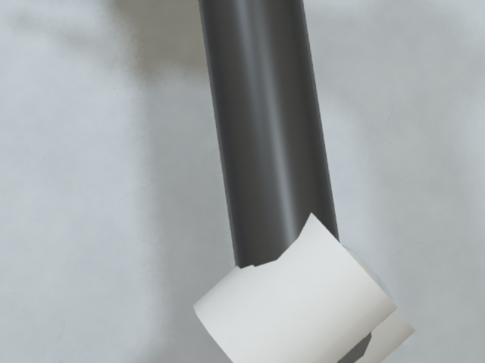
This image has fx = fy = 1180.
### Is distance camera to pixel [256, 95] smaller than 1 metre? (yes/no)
Yes.

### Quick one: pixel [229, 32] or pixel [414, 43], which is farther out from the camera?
The more distant is pixel [414, 43].

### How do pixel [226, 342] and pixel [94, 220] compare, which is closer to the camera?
I'd say pixel [226, 342].

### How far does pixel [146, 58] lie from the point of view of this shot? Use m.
Looks like 1.047 metres.

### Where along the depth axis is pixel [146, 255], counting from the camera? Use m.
1.051 metres, roughly.

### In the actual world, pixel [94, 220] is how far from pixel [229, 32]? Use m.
Somewhere around 0.397 metres.

